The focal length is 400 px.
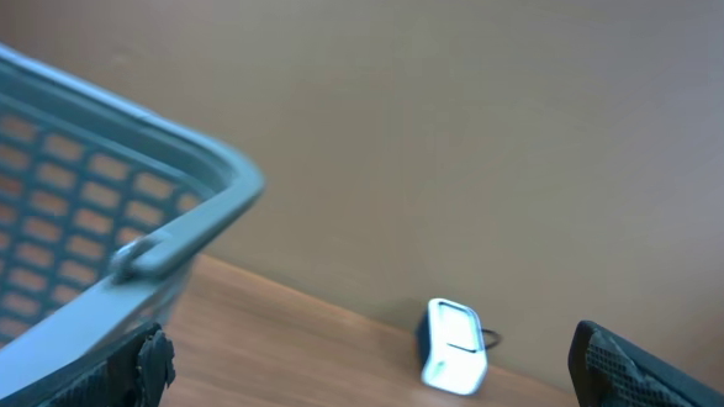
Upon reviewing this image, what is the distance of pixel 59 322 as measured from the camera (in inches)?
4.48

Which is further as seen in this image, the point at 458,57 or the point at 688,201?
the point at 688,201

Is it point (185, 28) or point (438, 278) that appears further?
point (438, 278)

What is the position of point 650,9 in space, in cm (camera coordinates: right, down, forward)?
(40.9, -27.5, 55.0)

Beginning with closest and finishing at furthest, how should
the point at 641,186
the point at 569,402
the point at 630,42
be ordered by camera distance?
the point at 630,42, the point at 641,186, the point at 569,402

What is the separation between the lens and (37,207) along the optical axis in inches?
11.88

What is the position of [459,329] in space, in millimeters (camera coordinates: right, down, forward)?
(155, 200, 630)

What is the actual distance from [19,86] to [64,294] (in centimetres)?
15.7

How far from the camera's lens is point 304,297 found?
672 millimetres

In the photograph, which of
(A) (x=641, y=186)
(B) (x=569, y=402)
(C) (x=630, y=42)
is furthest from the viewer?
(B) (x=569, y=402)

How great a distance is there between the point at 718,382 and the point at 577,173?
0.537 meters

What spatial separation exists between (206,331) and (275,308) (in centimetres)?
12.0

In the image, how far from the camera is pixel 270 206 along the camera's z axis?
0.655 metres

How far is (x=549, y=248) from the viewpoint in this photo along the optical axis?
2.207ft

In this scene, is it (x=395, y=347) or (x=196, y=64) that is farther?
(x=395, y=347)

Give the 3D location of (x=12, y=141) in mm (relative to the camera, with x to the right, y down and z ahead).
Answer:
(-251, -45, 291)

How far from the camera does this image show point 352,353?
59.1cm

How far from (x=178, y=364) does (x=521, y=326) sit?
1.858 feet

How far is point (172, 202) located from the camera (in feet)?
0.964

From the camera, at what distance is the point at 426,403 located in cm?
55.5

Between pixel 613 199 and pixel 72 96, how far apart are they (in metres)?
0.719

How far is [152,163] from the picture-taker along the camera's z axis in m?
0.290

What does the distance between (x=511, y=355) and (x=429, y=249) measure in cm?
27.1
